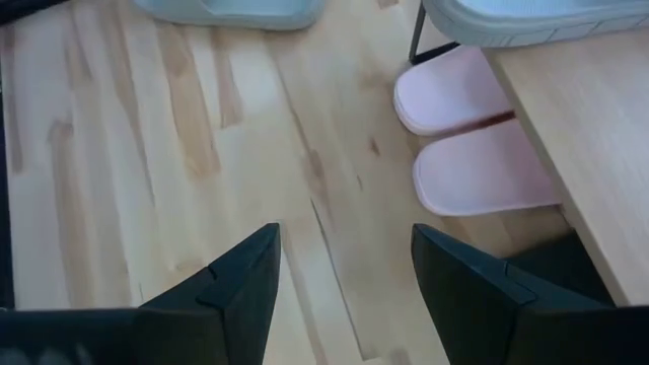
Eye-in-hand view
Is the grey-green slide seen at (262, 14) right of the claw? True or false? false
Which horizontal direction does the grey-green slide take toward the textured footbed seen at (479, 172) in this image, right or left? right
The grey-green slide is the goal: which vertical direction on screen gets the textured footbed there? up
